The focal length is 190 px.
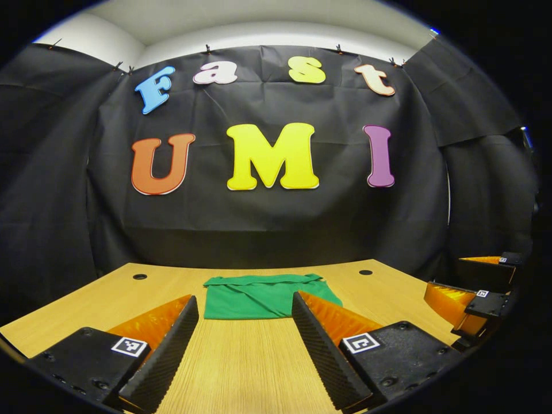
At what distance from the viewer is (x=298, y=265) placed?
2.289 feet

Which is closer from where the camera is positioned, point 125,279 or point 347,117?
point 125,279

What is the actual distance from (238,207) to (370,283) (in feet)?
1.850

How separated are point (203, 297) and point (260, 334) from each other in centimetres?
22.6

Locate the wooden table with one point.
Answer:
(236,356)

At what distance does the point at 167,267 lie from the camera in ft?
2.047

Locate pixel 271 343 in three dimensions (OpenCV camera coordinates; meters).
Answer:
(0.005, 0.308, 0.274)

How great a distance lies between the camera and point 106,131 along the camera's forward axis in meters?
0.562

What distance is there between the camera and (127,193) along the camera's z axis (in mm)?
611

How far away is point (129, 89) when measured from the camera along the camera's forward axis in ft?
1.888

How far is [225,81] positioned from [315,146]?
22.66 inches

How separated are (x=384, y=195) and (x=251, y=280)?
2.136 feet

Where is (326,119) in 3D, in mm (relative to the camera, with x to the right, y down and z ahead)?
(222, -407, 668)

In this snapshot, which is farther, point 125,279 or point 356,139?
point 356,139

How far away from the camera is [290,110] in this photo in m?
0.673

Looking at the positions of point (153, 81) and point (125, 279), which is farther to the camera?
point (153, 81)

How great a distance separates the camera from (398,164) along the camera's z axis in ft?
2.212

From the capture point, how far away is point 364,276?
0.571 metres
